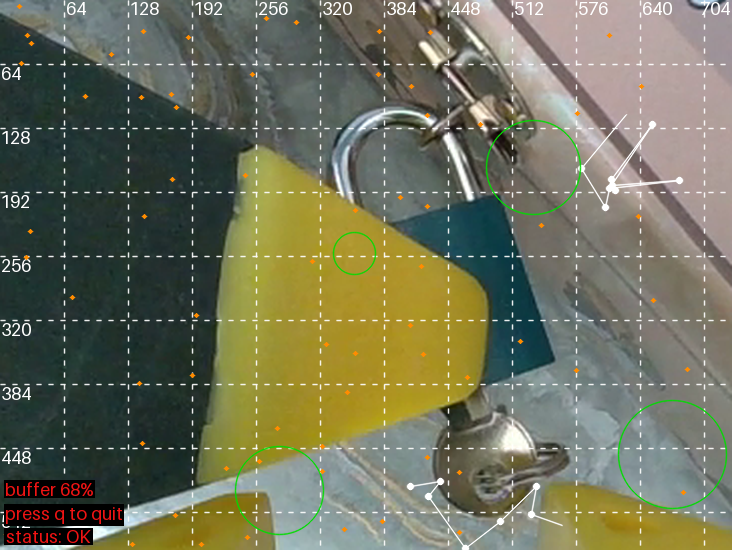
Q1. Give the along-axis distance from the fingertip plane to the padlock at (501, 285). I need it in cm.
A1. Something like 2.4 cm.

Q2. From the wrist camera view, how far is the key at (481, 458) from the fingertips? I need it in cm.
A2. Close to 1.9 cm.

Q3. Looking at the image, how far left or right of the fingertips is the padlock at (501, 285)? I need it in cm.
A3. It's 1.3 cm to the right.

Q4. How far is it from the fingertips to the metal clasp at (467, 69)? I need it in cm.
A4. It measures 6.2 cm.

